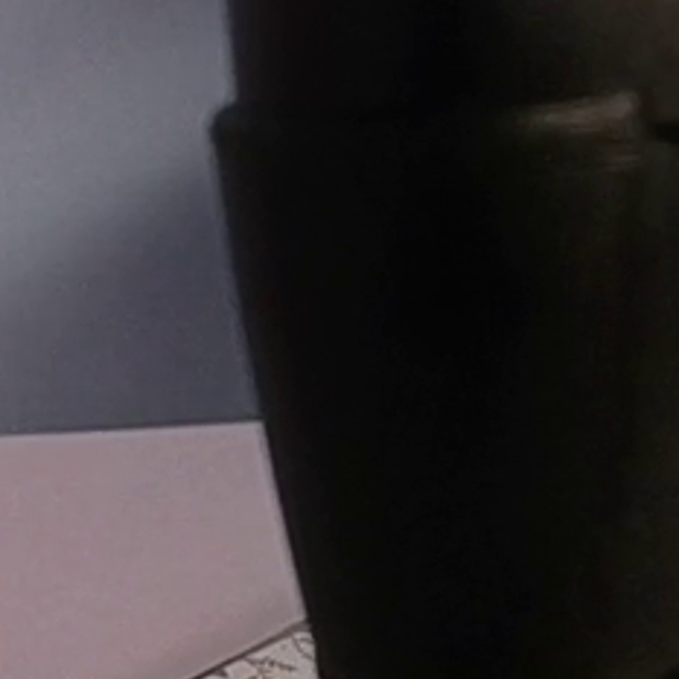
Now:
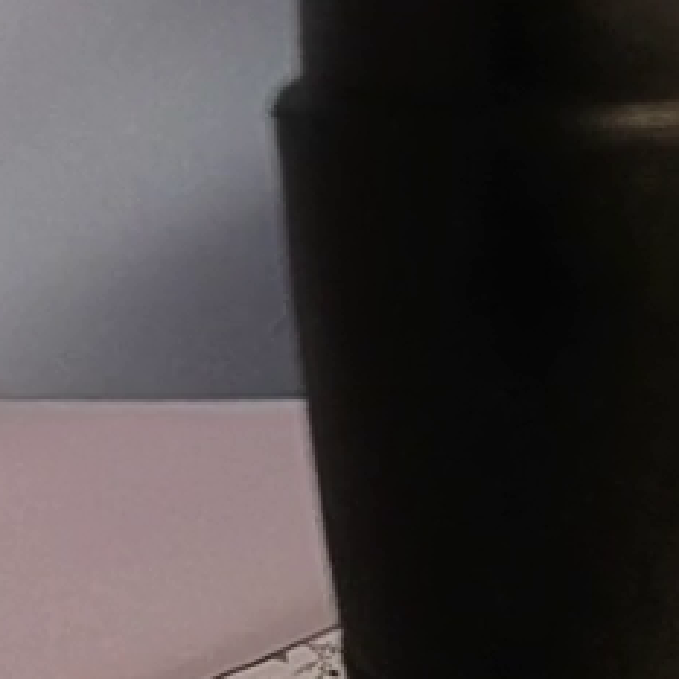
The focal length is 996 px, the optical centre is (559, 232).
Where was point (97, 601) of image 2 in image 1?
[39, 622]
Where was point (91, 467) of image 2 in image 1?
[32, 485]
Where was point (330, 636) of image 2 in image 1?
[268, 650]
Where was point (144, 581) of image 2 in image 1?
[84, 600]
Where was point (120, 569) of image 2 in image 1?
[61, 589]
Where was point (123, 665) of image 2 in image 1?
out of view
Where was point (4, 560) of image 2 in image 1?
out of view
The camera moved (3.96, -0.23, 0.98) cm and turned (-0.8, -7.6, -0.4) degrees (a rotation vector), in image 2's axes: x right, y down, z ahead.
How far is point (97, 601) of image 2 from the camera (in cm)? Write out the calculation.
Same point in image 1: (39, 622)
Lens distortion: too large to triangulate
Estimated depth ≈ 51.6 cm
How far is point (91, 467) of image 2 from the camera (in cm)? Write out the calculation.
Same point in image 1: (32, 485)
Lens distortion: too large to triangulate
Estimated depth ≈ 50.1 cm
